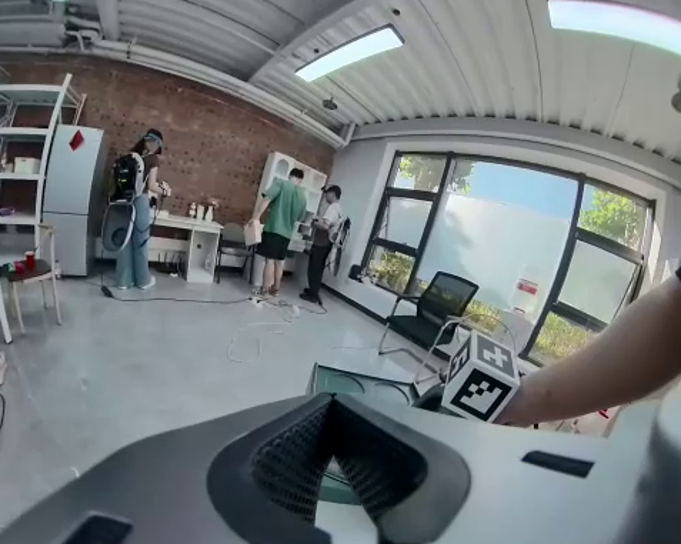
**Is the point at (473, 319) less than 5 feet out from the lens?**
No

**Find the distance between the point at (471, 264) and the point at (136, 277). Answer in feet.**
12.5

**At what distance from the camera does the point at (166, 327) appear? Answer in feet.**
4.5

**If I'm looking through this camera, how far away is the point at (400, 293)? Answer in feet.**
10.3

**Tell me how far into the scene the point at (471, 264) sits, measured from the camera. Answer in feet.**
8.1

**Which one is closer up, the point at (290, 120) or the point at (136, 277)?**
point at (136, 277)

**what is distance of the point at (390, 361) to the camera
Answer in feet.**
6.3

